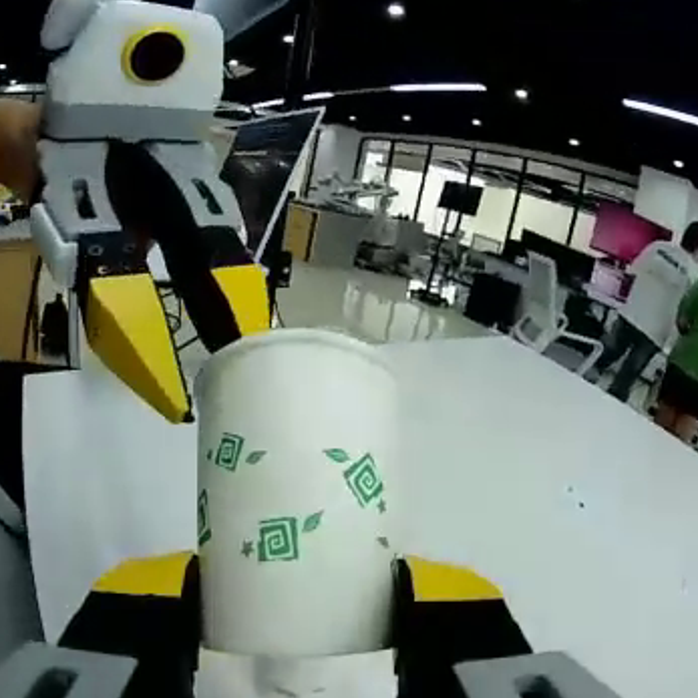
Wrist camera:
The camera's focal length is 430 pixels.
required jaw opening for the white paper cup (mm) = 49
